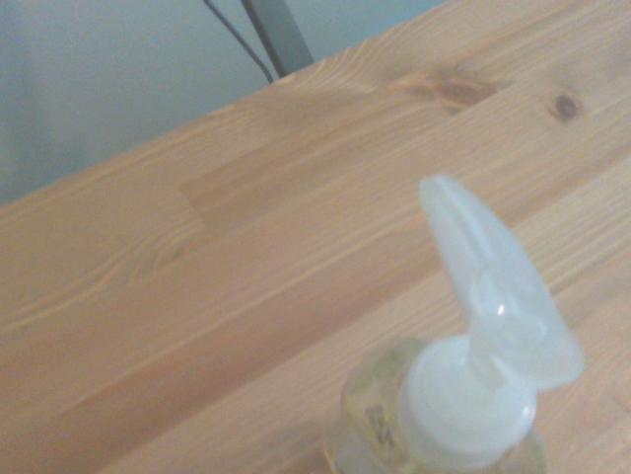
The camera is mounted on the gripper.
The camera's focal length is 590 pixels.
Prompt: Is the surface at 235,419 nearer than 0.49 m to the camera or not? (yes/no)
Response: yes

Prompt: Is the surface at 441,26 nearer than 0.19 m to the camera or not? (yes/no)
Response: no

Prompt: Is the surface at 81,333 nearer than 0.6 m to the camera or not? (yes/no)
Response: yes

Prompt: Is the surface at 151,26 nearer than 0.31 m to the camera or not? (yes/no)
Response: no

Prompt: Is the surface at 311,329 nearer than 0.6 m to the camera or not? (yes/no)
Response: yes

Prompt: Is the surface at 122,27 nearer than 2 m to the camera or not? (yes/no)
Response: yes

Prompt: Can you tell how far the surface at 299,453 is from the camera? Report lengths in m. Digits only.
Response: 0.264

